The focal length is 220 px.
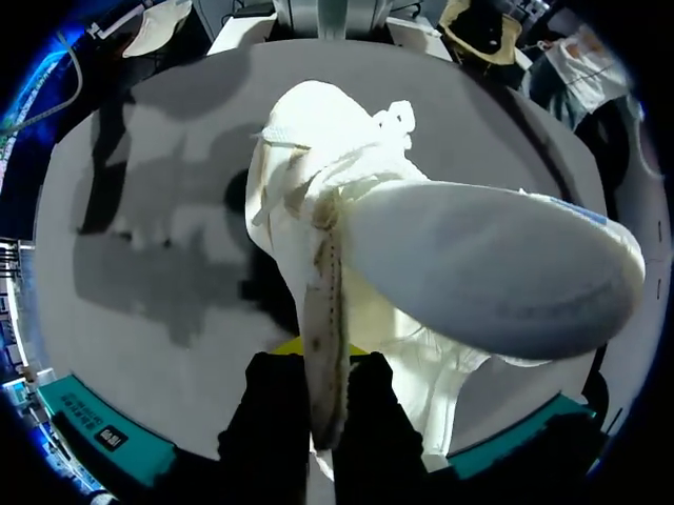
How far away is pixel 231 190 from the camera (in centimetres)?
19.6

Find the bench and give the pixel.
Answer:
(138, 210)

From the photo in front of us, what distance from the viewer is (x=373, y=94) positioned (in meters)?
0.205

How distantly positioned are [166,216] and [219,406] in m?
0.222

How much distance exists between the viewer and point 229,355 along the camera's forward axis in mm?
190

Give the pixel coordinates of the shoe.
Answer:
(317, 147)

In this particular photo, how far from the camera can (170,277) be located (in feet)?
0.626

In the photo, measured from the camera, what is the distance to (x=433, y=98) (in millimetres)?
207

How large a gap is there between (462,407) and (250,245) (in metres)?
0.318

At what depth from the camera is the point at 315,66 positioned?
0.204 m

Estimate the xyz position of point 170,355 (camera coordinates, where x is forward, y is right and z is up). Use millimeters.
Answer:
(187, -184, -118)

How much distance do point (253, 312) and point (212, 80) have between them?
29.9 cm

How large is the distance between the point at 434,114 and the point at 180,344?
0.391 metres

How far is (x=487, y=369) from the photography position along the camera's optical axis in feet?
0.648

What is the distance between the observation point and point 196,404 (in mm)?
185

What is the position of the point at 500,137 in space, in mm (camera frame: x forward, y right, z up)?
(209, 236, 159)
